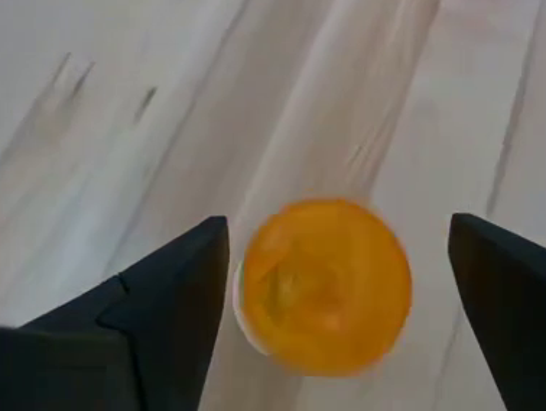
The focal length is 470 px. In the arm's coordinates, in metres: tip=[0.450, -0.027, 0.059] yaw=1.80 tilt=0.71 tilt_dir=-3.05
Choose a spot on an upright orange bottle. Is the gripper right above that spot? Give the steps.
Upright orange bottle: pixel (324, 284)
Going straight down, the gripper lands at: (337, 237)
Error right in the picture ≈ -0.003 m
Error up in the picture ≈ -0.010 m
Picture right, in the arm's axes = (cos(yaw), sin(yaw)) = (cos(1.80), sin(1.80)) = (-0.227, 0.974)
Picture up, in the arm's axes = (-sin(yaw), cos(yaw)) = (-0.974, -0.227)
Move = error right × picture right + error up × picture up = -0.003 × (-0.227, 0.974) + (-0.010) × (-0.974, -0.227) = (0.010, -0.001) m
Target = tip + move = (0.450, -0.027) + (0.010, -0.001) = (0.460, -0.028) m
Length of the move = √(0.010² + (-0.001)²) = 0.010 m
Lined up (within 0.02 m)? 0.010 < 0.02, so yes
